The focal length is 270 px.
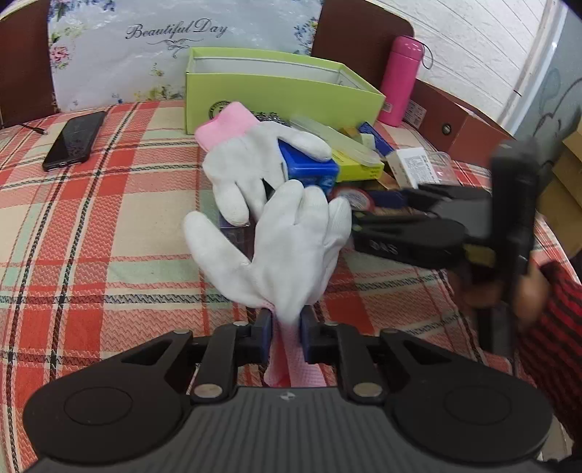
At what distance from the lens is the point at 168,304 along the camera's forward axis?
0.590 feet

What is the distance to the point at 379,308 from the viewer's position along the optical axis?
0.218 metres

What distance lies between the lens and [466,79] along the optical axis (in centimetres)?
50.6

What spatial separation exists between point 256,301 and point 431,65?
0.674 m

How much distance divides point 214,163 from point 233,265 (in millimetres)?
108

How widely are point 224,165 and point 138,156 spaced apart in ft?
0.474

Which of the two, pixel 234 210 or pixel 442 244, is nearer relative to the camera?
pixel 442 244

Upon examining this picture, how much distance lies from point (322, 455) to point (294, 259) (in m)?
0.114

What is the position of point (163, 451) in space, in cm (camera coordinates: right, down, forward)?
(-2.4, 4.0, 3.7)

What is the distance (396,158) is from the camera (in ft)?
0.942

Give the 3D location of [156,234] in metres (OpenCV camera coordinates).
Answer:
(-0.114, -0.010, 0.217)

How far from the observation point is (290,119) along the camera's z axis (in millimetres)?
338

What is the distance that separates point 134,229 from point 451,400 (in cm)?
24.9

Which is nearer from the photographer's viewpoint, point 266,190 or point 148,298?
point 148,298

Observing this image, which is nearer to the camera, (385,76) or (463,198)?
(463,198)

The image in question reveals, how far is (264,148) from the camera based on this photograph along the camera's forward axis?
227 millimetres

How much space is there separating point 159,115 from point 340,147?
10.83 inches

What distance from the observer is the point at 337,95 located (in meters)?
0.324

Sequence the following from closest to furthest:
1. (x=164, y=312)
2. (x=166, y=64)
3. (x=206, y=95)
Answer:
(x=164, y=312) → (x=206, y=95) → (x=166, y=64)

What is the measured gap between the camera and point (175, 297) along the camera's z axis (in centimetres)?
18.5

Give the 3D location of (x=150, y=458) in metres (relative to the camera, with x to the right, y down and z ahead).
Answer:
(-0.026, 0.040, 0.034)

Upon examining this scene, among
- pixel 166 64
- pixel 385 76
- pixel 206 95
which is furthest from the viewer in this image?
pixel 385 76

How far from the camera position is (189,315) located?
17.9 cm
